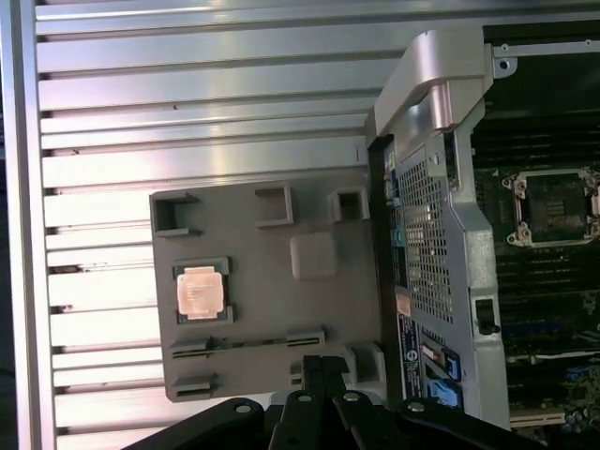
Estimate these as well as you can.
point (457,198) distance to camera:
9 inches.
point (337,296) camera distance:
14 inches.
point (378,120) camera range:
12 inches.
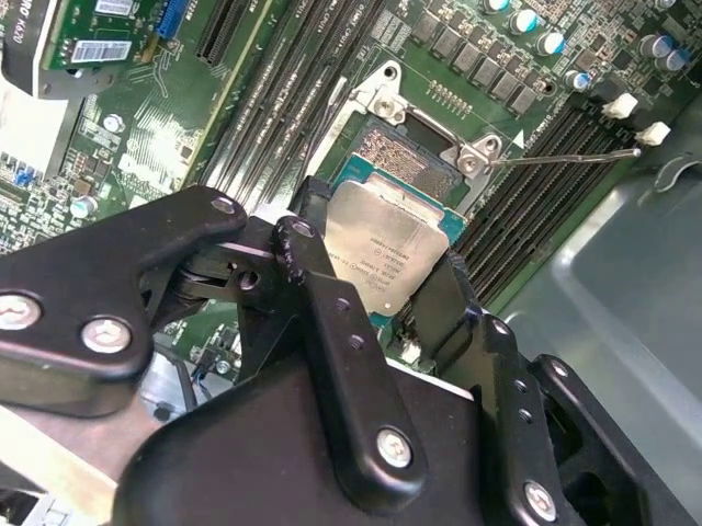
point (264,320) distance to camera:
4 inches.
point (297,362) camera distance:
3 inches.
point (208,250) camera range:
4 inches.
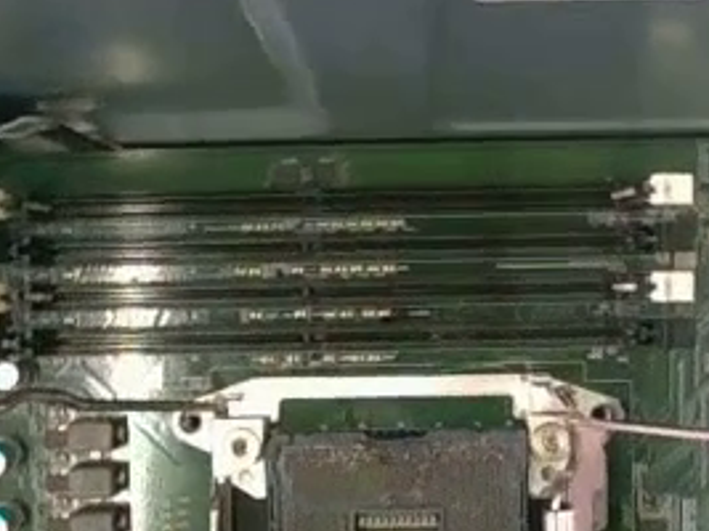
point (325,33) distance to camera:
6 inches.
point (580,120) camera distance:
9 inches.
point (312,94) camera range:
8 inches.
